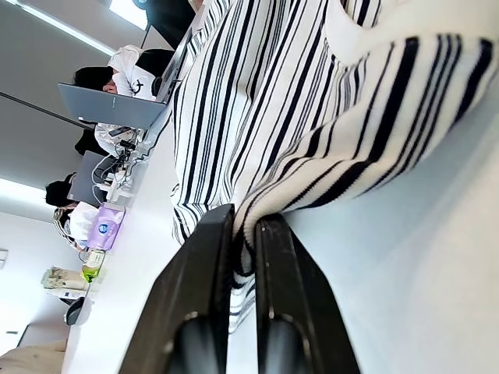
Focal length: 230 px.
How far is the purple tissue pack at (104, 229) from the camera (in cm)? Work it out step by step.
Physical size ≈ 15.2 cm
Endpoints: (97, 248), (114, 205)
Size in the image = √((114 − 97)² + (248 − 205)²) = 46 px
Depth = focal length × physical size ÷ size in the image = 230 × 15.2 ÷ 46 = 76.0 cm
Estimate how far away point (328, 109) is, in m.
0.126
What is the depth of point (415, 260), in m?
0.083
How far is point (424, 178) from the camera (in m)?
0.086
